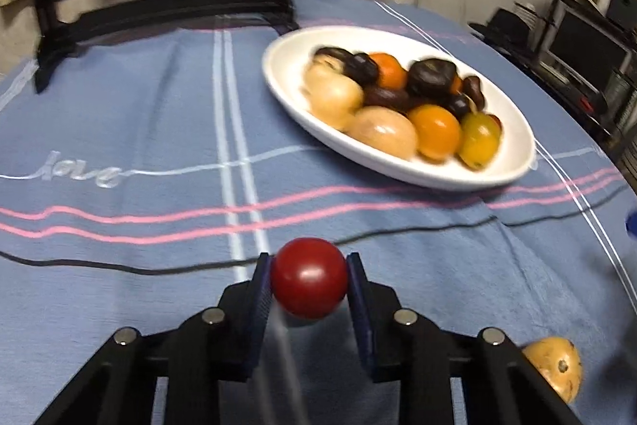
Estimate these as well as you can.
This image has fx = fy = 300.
Operator: Please identify which of the blue striped tablecloth at pixel (114, 265) and the black-framed chair at pixel (162, 9) is nearest the camera. Tell me briefly.
Robot: I'd say the blue striped tablecloth.
Operator: In this image, which is closer: the oval white ceramic plate at pixel (397, 163) or the round red fruit at pixel (310, 278)? Tell me briefly.
Robot: The round red fruit is nearer.
Operator: Ignore everything else; how wide is the round red fruit at pixel (310, 278)? Tell me briefly.
Robot: That'd be about 2.9 cm.
